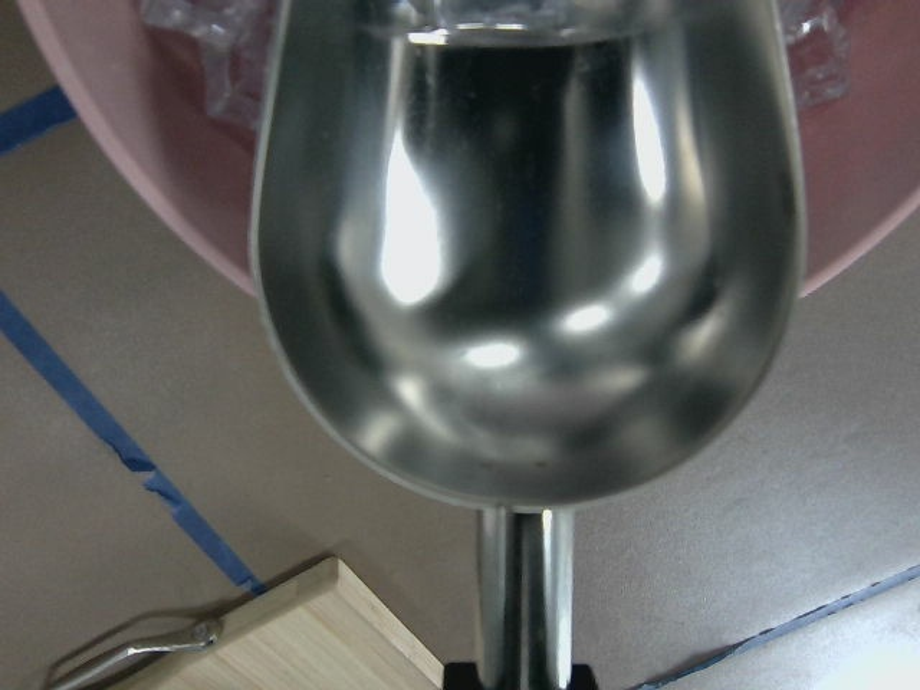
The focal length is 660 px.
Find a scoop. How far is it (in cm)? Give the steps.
Position in the image: (528, 240)
Edge pixels: (275, 345), (776, 345)
Span in the image = 776 - 275 = 501 px
Actual span ≈ 9.4 cm
Depth = focal length · actual span / span in the image = 660 · 9.4 / 501 = 12.4 cm
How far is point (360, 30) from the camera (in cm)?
12.6
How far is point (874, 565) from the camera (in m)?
0.371
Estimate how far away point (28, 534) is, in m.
0.270
